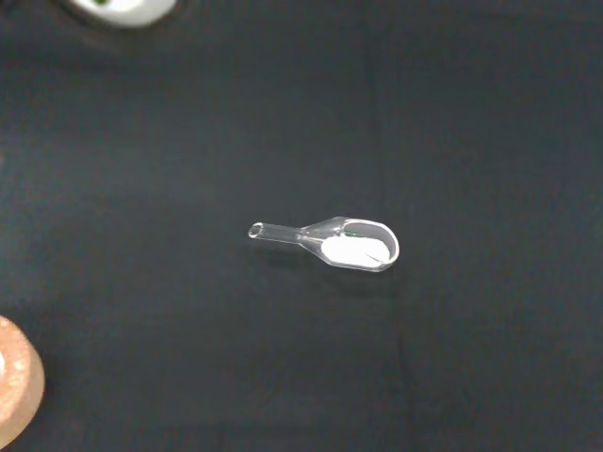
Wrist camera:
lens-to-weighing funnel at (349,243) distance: 16 inches.
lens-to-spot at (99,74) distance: 19 inches.
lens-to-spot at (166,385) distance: 14 inches.
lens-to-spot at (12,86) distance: 18 inches.
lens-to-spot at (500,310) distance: 16 inches.
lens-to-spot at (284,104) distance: 19 inches.
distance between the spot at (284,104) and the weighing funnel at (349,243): 6 inches.
